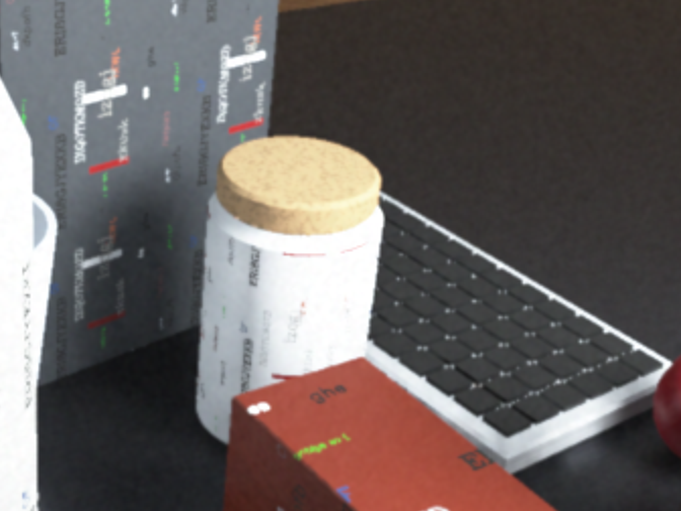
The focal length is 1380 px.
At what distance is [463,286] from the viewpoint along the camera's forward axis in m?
0.739

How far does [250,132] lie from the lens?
0.678 metres

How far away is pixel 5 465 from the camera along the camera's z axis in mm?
470

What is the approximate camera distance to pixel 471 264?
76.1cm

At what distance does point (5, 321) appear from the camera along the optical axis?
1.458ft

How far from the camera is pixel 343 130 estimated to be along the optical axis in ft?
3.112

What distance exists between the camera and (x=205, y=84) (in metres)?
0.643

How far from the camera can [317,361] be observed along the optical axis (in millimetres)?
588

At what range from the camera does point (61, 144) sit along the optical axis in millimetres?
597
